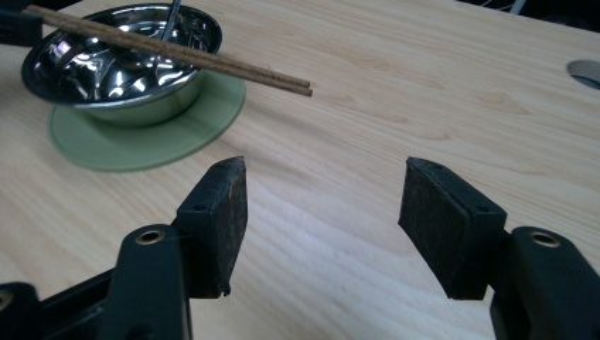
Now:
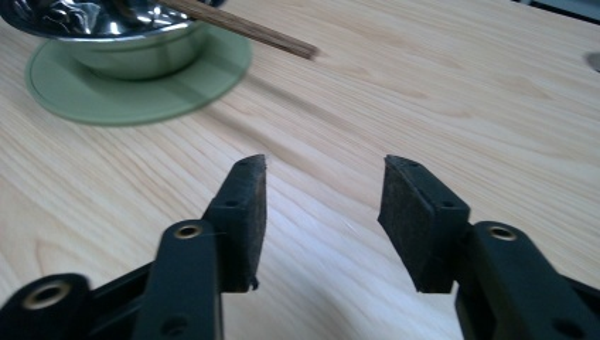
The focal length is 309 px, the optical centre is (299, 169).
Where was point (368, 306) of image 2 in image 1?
[350, 329]
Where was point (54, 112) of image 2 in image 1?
[74, 162]
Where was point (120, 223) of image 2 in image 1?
hidden
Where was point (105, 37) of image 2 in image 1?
[116, 100]
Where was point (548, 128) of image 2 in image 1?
[525, 145]
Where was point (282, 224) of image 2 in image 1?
[275, 256]
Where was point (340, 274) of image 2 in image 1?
[326, 300]
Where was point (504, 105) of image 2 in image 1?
[484, 124]
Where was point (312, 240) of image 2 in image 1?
[301, 269]
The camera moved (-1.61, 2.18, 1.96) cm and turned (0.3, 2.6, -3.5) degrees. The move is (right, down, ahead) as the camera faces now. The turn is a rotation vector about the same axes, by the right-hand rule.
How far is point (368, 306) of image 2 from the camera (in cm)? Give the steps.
Same point in image 1: (350, 329)
Lens distortion: small
Without the rotation = (350, 329) rotated by (-0.3, -2.6, 3.5) degrees = (326, 333)
Parallax in x = 326 - 368 = -42 px
Pixels from centre = 326 - 299 = 27 px
Depth = (focal length * move right - pixels from centre * move ahead) / parallax = (309 * (-1.61) - 27 * 1.96) / (-42) = (-497.49 - 52.92) / (-42) = -550.41 / (-42) = 13.1 cm
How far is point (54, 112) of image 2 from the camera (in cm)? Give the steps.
Same point in image 1: (74, 162)
Lens distortion: small
Without the rotation = (74, 162) rotated by (-0.3, -2.6, 3.5) degrees = (53, 149)
Parallax in y = 149 - 112 = 37 px
Pixels from centre = 149 - 169 = -20 px
Depth = (focal length * move down - pixels from centre * move ahead) / parallax = (309 * 2.18 - (-20) * 1.96) / 37 = (673.62 - (-39.2)) / 37 = 712.82 / 37 = 19.3 cm
